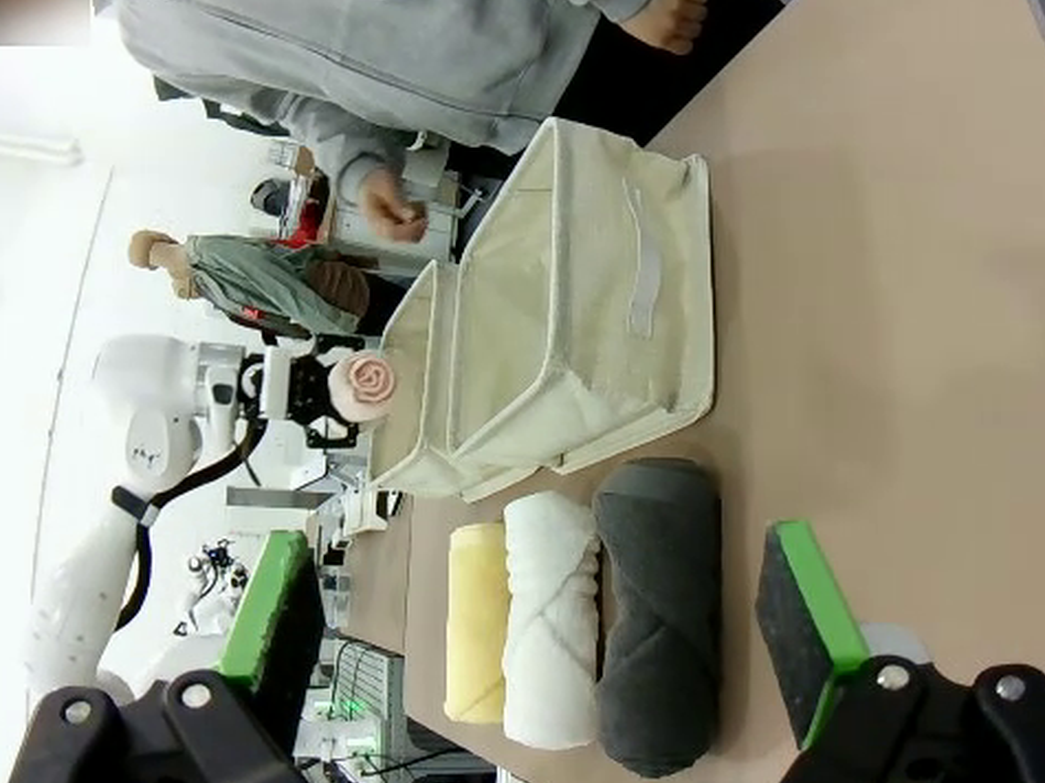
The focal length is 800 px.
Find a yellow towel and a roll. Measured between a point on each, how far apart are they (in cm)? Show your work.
Yellow towel: at (476, 630), depth ≈ 78.7 cm
Roll: at (555, 621), depth ≈ 61.7 cm
Gap across the image ≈ 11.0 cm
Depth gap = 78.7 − 61.7 = 17.0 cm
Distance = √(gap across the image² + depth gap²) = √(11.0² + 17.0²) = 20.2 cm
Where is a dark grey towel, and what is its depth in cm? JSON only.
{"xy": [656, 509], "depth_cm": 50.8}
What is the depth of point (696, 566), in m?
0.50
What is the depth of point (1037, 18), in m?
0.34
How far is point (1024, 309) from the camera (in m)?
0.33
